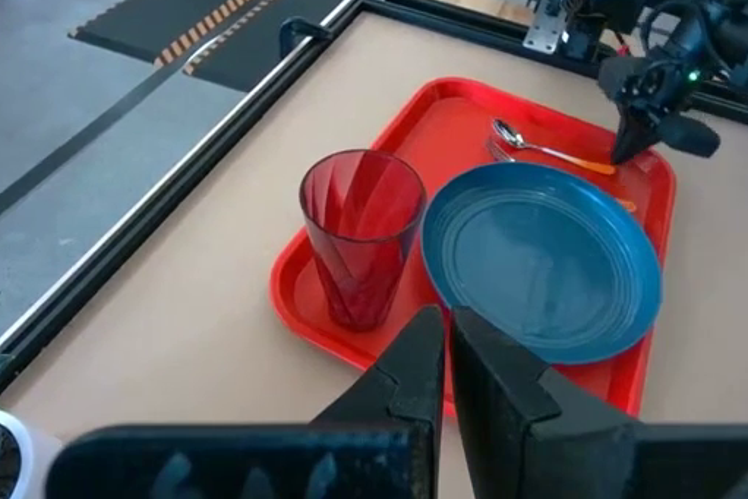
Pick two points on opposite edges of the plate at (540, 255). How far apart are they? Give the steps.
Actual size ≈ 25.1 cm
Edges: (435, 197), (653, 320)
Size in the image = sqrt((653 - 435)^2 + (320 - 197)^2) = 250 px
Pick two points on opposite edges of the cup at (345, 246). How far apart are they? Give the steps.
Actual size ≈ 13.2 cm
Edges: (328, 300), (377, 153)
Size in the image = sqrt((377 - 328)^2 + (300 - 153)^2) = 155 px
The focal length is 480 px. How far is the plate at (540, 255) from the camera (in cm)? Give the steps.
Distance from the camera = focal length * actual size / size in the image = 480 * 25.1 / 250 = 48.2 cm
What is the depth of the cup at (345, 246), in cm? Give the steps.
Distance from the camera = focal length * actual size / size in the image = 480 * 13.2 / 155 = 40.9 cm
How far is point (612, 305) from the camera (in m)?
0.479
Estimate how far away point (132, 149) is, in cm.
172.7
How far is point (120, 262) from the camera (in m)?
0.467
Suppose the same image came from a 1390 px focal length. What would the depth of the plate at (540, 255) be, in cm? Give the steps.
Distance from the camera = focal length * actual size / size in the image = 1390 * 25.1 / 250 = 139.6 cm
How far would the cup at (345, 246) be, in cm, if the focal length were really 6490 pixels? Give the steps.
Distance from the camera = focal length * actual size / size in the image = 6490 * 13.2 / 155 = 552.7 cm
